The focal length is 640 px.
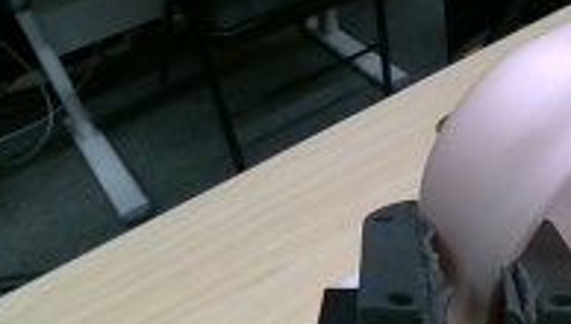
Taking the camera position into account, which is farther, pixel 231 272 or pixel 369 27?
pixel 369 27

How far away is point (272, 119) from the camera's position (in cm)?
180.3

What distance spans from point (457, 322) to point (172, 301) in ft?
1.258

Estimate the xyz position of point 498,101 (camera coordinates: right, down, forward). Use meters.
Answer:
(0.030, -0.009, 0.087)

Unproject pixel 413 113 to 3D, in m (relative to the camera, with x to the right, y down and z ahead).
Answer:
(0.116, -0.044, 0.575)

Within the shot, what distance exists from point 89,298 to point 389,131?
27.4 centimetres

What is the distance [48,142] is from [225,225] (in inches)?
59.89

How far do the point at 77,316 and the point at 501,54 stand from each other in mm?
445

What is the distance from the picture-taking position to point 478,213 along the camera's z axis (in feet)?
0.289

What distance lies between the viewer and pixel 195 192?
161.2 centimetres

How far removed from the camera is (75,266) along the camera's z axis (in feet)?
1.669

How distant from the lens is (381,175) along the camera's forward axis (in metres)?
0.518

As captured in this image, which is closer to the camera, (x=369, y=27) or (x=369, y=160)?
(x=369, y=160)

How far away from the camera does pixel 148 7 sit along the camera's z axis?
1722mm

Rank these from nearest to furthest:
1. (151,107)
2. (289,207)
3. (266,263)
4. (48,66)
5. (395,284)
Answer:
1. (395,284)
2. (266,263)
3. (289,207)
4. (48,66)
5. (151,107)

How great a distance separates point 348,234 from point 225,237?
0.095 m

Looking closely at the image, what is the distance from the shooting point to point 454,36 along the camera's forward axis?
4.996 feet

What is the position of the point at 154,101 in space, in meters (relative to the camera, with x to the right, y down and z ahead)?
(-0.368, -0.169, 1.980)

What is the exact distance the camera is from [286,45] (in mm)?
2112

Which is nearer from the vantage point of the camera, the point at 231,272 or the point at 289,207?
the point at 231,272

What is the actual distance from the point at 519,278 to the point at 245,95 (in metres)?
1.851

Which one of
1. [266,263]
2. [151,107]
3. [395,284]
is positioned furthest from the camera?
[151,107]

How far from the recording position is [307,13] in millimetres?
1375
